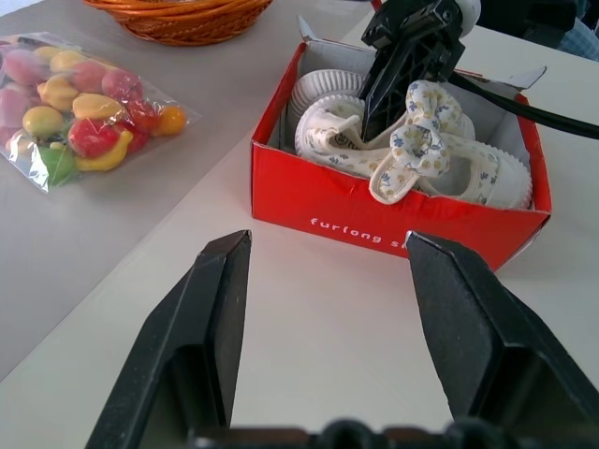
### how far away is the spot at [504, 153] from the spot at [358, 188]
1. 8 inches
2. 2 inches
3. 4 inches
3. 4 inches

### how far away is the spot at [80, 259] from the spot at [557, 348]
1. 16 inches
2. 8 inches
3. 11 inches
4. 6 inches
3. 11 inches

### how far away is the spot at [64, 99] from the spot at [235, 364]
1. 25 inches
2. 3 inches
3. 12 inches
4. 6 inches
3. 12 inches

